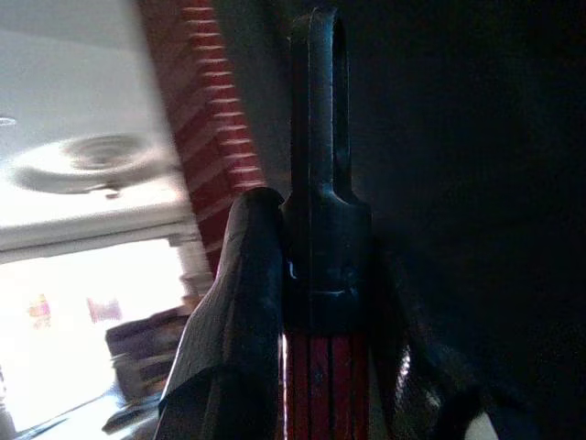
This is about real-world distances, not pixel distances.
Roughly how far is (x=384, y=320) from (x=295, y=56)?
57 millimetres

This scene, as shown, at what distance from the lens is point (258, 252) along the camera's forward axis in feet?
0.25

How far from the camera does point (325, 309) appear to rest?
0.08 meters

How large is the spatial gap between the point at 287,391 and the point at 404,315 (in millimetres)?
35

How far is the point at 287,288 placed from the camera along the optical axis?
82 millimetres

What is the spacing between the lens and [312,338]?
79 millimetres

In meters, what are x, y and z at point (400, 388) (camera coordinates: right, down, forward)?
(0.018, 0.028, 0.063)

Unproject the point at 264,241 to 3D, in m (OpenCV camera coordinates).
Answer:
(-0.007, 0.005, 0.079)

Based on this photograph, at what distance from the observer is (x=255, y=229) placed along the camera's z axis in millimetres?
81

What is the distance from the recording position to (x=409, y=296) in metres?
0.07

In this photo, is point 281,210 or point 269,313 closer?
point 269,313

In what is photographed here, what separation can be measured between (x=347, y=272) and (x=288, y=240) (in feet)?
0.05

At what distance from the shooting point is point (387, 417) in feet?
0.22

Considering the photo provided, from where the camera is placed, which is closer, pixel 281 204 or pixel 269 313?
pixel 269 313

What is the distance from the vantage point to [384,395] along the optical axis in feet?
0.23

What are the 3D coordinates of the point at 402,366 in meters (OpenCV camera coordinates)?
(0.018, 0.024, 0.062)

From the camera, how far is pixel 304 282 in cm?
7.8
